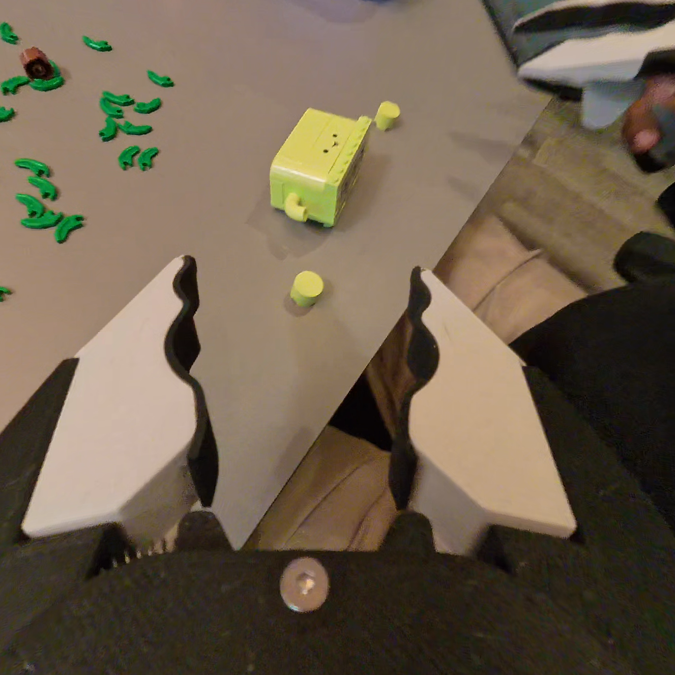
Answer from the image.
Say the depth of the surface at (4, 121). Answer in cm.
21.7 cm.
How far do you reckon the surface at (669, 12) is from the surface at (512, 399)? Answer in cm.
32.6 cm.
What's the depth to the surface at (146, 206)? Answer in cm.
22.3 cm.
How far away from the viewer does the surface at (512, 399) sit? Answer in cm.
8.5 cm.
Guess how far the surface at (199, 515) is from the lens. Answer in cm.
6.1 cm.
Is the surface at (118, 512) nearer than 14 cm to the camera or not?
Yep.
